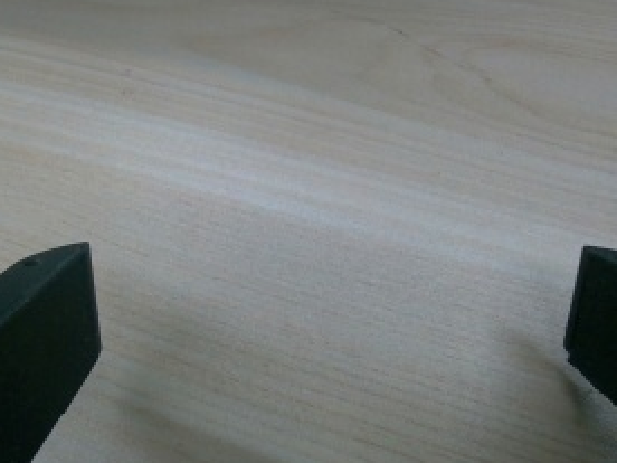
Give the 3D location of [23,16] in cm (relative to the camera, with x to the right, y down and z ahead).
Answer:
(-14.8, -11.2, 24.3)

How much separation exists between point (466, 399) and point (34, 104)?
8.20 inches

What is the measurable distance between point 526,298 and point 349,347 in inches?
2.30

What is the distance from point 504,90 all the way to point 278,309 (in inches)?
5.21

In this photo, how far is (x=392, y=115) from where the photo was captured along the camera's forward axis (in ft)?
0.653

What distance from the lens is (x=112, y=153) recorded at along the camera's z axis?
7.58 inches

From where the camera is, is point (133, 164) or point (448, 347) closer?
point (448, 347)

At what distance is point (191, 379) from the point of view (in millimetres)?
146

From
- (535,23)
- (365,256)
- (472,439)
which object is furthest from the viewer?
(535,23)

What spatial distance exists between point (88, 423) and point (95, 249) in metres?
0.059

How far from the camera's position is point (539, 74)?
0.685ft

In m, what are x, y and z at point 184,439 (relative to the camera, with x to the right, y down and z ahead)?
(-0.036, 0.059, 0.138)

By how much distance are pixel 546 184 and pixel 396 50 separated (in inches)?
3.50

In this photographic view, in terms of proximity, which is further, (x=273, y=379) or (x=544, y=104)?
(x=544, y=104)

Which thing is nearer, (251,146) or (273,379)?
(273,379)

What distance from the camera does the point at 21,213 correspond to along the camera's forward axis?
17.9 centimetres

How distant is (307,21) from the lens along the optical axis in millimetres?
232

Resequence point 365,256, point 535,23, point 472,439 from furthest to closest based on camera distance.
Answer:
point 535,23
point 365,256
point 472,439

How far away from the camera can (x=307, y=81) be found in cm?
21.0

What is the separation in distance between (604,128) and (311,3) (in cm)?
14.2

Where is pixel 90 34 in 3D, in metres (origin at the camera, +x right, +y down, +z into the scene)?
(-0.108, -0.097, 0.233)

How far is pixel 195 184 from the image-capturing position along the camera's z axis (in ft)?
0.603

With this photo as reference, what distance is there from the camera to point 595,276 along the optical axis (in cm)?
9.6
